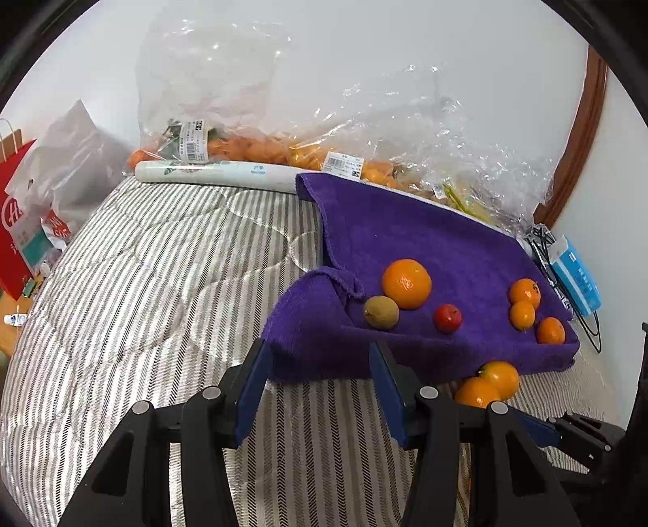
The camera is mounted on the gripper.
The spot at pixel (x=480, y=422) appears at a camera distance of 6.2 cm.
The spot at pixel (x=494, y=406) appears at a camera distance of 6.3 cm.
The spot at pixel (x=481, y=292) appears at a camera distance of 23.8 cm.
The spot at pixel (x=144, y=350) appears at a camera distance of 12.8 cm.
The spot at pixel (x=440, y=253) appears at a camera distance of 26.7 cm.
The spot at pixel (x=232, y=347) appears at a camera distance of 14.6 cm.
